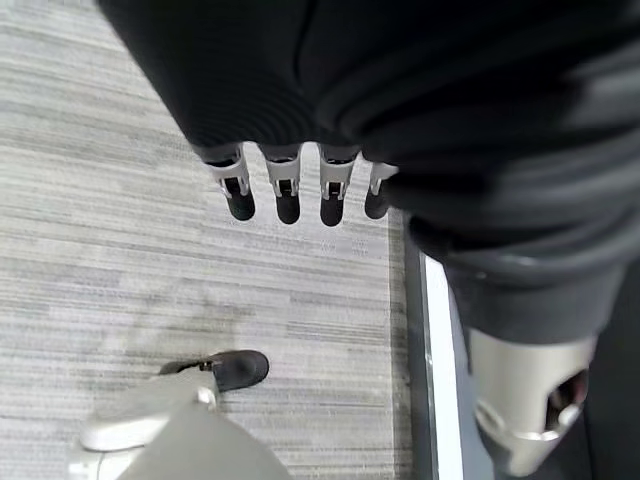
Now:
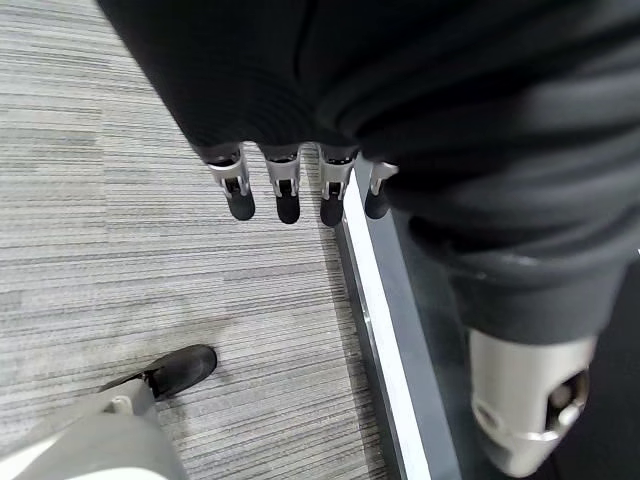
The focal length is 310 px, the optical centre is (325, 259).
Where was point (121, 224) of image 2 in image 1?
[214, 229]
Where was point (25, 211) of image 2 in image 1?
[140, 202]
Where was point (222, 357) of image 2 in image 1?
[274, 374]
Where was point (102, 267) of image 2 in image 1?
[190, 264]
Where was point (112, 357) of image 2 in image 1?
[179, 350]
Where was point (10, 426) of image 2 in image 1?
[78, 393]
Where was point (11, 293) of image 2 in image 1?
[111, 271]
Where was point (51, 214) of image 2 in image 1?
[160, 209]
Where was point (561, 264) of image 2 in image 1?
on the gripper
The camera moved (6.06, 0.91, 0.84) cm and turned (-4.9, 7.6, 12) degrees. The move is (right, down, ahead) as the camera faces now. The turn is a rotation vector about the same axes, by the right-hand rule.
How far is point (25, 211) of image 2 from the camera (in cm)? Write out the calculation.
In image 1: (140, 202)
Lens distortion: small
Corrected for the turn = (140, 202) rotated by (4.9, -7.6, -12) degrees = (64, 216)
Disparity in x = 64 - 25 = 39 px
Pixels from centre = 64 - 325 = -261 px
Depth = (focal length * move right - pixels from centre * move ahead) / disparity = (310 * 6.06 - (-261) * 0.84) / 39 = (1878.6 - (-219.24)) / 39 = 2097.84 / 39 = 53.8 cm
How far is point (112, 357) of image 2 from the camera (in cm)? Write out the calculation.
In image 1: (179, 350)
Lens distortion: small
Corrected for the turn = (179, 350) rotated by (4.9, -7.6, -12) degrees = (151, 361)
Disparity in x = 151 - 112 = 39 px
Pixels from centre = 151 - 325 = -174 px
Depth = (focal length * move right - pixels from centre * move ahead) / disparity = (310 * 6.06 - (-174) * 0.84) / 39 = (1878.6 - (-146.16)) / 39 = 2024.76 / 39 = 51.9 cm
